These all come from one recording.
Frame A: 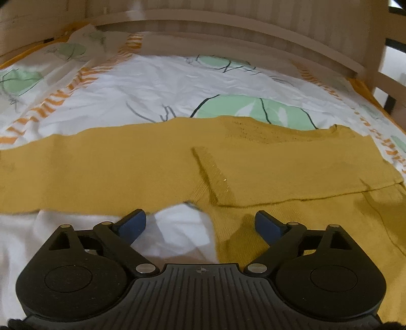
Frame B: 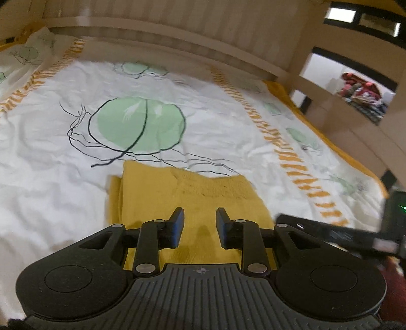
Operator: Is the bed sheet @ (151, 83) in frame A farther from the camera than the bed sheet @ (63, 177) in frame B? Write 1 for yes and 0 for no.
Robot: 1
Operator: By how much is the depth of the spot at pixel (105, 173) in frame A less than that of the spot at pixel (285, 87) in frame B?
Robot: 42.8 in
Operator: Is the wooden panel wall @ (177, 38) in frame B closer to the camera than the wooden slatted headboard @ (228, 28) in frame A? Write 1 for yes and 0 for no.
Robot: 0
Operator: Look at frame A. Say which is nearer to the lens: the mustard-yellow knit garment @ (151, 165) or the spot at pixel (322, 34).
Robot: the mustard-yellow knit garment @ (151, 165)
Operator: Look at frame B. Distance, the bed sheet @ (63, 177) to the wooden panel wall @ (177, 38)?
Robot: 44.1 in
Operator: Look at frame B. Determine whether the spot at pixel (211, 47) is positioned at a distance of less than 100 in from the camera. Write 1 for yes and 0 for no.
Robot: 1
